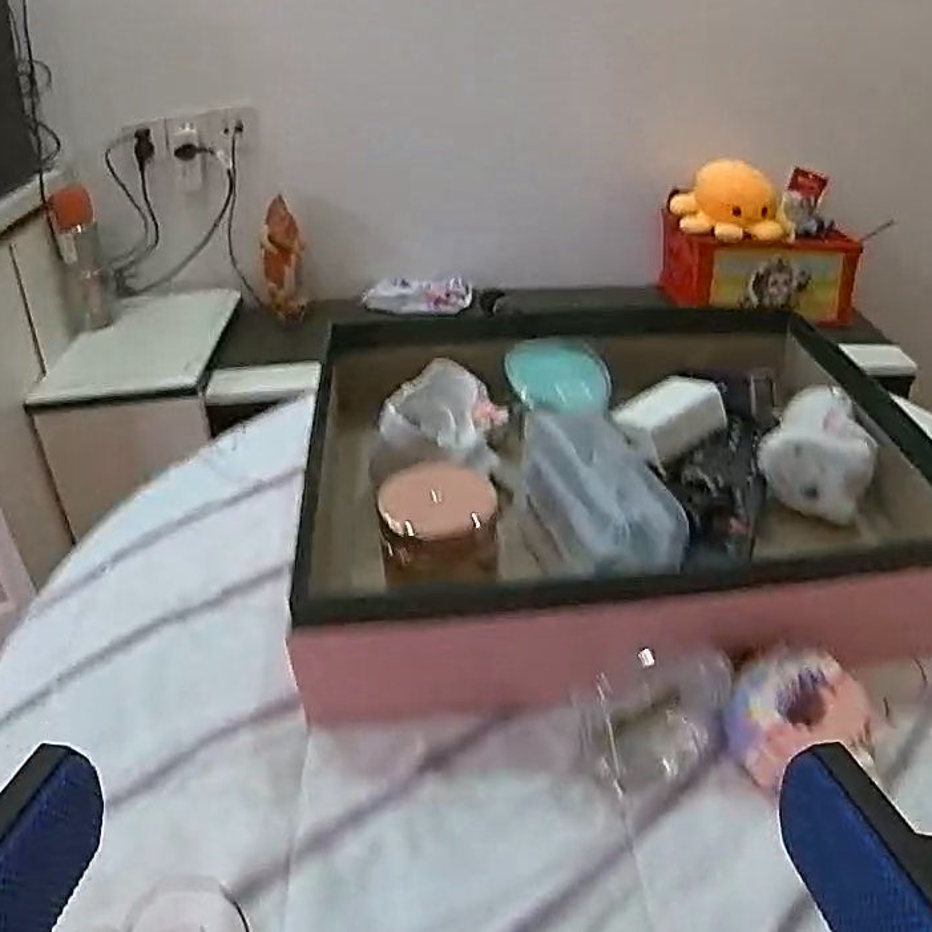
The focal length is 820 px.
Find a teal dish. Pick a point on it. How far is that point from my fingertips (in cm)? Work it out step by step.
Where the fingertips would meet: pixel (433, 727), depth ≈ 13.1 cm
Teal dish: pixel (545, 372), depth ≈ 43.0 cm
Forward = object depth − fingertip depth = 43.0 − 13.1 = 29.9 cm
Right of the fingertips ≈ 5.9 cm
Down from the fingertips ≈ -11.0 cm
Distance = √(forward² + right² + down²) = √(29.9² + 5.9² + (-11.0)²) = 32.4 cm
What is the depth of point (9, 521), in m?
1.141
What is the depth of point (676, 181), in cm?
140.1
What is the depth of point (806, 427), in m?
0.349
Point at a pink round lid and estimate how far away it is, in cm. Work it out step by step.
Position in the image: (435, 499)
Edge pixels: (378, 501), (497, 501)
Span in the image = 497 − 378 = 119 px
Actual span ≈ 4.5 cm
Distance from the camera = focal length × actual span / span in the image = 820 × 4.5 / 119 = 31.0 cm
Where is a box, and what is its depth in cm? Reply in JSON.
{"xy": [907, 582], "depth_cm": 27.1}
